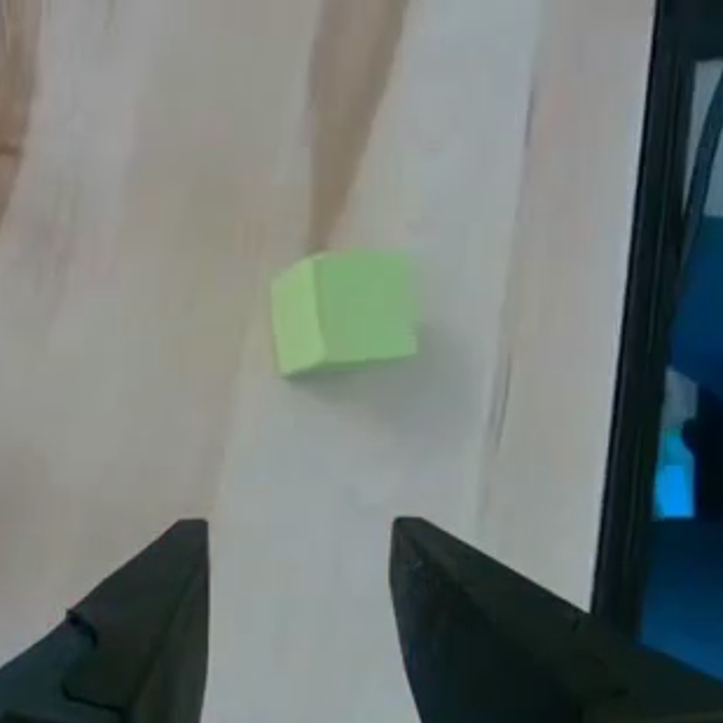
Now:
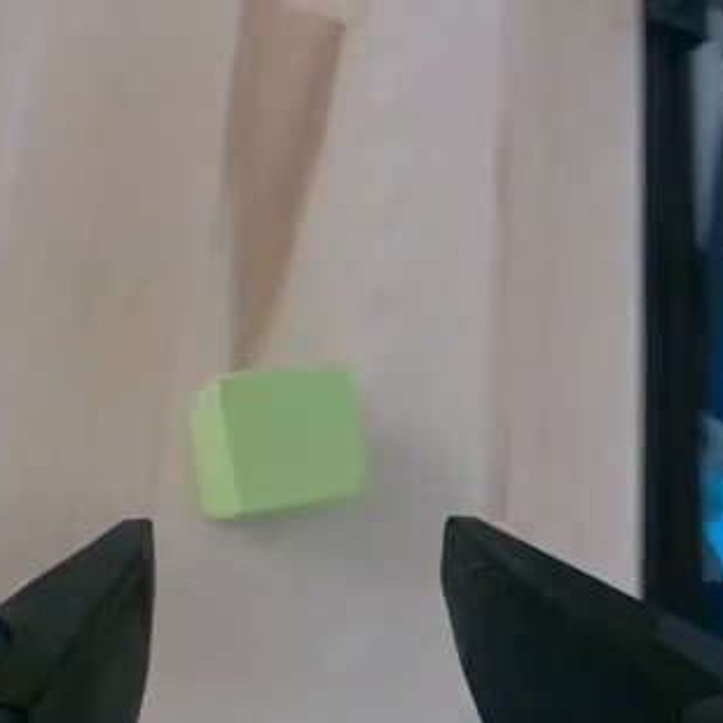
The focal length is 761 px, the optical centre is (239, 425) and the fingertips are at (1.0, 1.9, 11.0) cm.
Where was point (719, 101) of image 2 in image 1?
[713, 88]
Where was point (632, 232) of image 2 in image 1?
[630, 187]
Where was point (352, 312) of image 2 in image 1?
[405, 213]
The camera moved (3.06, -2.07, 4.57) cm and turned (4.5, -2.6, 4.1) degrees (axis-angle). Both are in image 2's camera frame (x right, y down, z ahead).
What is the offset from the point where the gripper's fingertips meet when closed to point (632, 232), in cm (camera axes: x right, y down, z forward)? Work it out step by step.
Same point in image 1: (630, 187)
Lens distortion: small, but the point shifts too little to triangulate reliably
Depth by eye ≈ 23.2 cm
Right of the camera = (x - centre x) * depth / focal length = (632 - 239) * 23.2 / 761 = 12.0 cm
Down from the camera = (y - centre y) * depth / focal length = (232 - 425) * 23.2 / 761 = -5.9 cm
Offset = (right, down, depth) - fingertips = (12.0, -5.9, 23.2) - (1.0, 1.9, 11.0) = (11.0, -7.8, 12.2) cm
Between the fingers? no
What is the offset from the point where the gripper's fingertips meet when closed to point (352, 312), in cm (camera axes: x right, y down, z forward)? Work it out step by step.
Same point in image 1: (405, 213)
Lens distortion: small
With the camera's turn undone = (405, 213) rotated by (-4.5, 2.6, -4.1) degrees = (425, 262)
Disparity in x = 425 - 352 = 73 px
Pixels from centre = 425 - 239 = 186 px
Depth = (focal length * move right - pixels from centre * move ahead) / disparity = (761 * 3.06 - 186 * 4.57) / 73 = (2328.66 - 850.02) / 73 = 1478.64 / 73 = 20.3 cm
Right of the camera = (x - centre x) * depth / focal length = (352 - 239) * 20.3 / 761 = 3.0 cm
Down from the camera = (y - centre y) * depth / focal length = (312 - 425) * 20.3 / 761 = -3.0 cm
Offset = (right, down, depth) - fingertips = (3.0, -3.0, 20.3) - (1.0, 1.9, 11.0) = (2.0, -4.9, 9.3) cm
Between the fingers? no
